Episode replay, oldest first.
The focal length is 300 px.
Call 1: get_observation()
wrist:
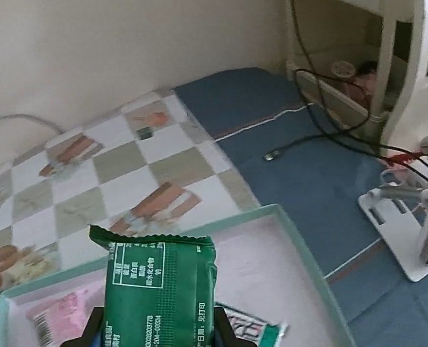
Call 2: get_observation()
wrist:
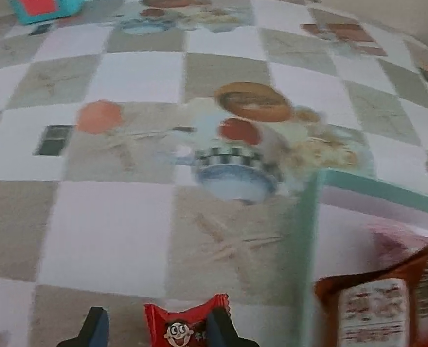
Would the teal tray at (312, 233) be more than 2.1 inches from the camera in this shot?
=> Yes.
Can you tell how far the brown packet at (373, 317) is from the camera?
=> 4.0 inches.
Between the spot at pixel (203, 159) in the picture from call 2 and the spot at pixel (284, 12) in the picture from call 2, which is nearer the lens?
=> The spot at pixel (203, 159) in the picture from call 2.
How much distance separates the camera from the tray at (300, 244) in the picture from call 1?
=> 9.8 inches.
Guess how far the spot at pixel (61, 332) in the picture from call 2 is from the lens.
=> 4.4 inches.
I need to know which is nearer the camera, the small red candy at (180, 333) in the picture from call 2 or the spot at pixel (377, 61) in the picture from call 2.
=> The small red candy at (180, 333) in the picture from call 2.
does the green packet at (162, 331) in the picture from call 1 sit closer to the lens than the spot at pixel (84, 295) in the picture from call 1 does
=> Yes.
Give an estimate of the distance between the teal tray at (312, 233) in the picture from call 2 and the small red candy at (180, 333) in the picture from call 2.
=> 2.7 inches.
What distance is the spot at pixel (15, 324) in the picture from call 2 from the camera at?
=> 4.3 inches.
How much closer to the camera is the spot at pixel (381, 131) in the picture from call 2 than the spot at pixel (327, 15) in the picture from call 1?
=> 13.4 inches.
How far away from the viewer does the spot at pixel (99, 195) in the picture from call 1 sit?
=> 13.5 inches.
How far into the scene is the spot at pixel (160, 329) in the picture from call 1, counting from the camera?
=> 3.4 inches.
